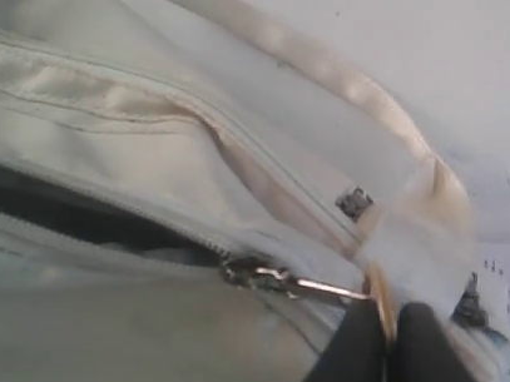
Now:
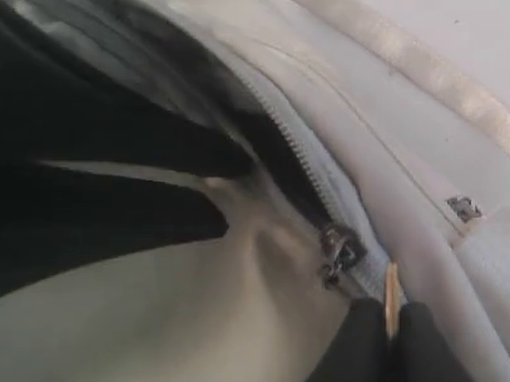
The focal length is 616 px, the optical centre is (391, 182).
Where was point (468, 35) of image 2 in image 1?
[345, 26]
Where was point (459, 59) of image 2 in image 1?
[339, 49]
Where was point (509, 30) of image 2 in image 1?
[382, 19]
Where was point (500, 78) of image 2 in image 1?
[378, 64]
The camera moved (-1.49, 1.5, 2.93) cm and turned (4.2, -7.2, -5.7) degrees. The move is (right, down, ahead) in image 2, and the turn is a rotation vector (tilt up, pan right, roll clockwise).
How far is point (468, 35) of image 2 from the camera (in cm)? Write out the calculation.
Same point in image 1: (345, 26)
Lens distortion: small
Corrected for the turn = (345, 26) rotated by (-4.2, 7.2, 5.7) degrees = (436, 73)
Shift in y = 73 - 35 = 38 px
Pixels from centre = 73 - 182 = -109 px
Depth = (focal length · move down - pixels from centre · move ahead) / shift = (616 · 1.5 - (-109) · 2.93) / 38 = (924 - (-319.37)) / 38 = 1243.37 / 38 = 32.7 cm
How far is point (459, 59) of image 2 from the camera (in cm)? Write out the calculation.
Same point in image 1: (339, 49)
Lens distortion: small
Corrected for the turn = (339, 49) rotated by (-4.2, 7.2, 5.7) degrees = (428, 95)
Shift in y = 95 - 59 = 36 px
Pixels from centre = 95 - 182 = -87 px
Depth = (focal length · move down - pixels from centre · move ahead) / shift = (616 · 1.5 - (-87) · 2.93) / 36 = (924 - (-254.91)) / 36 = 1178.91 / 36 = 32.7 cm
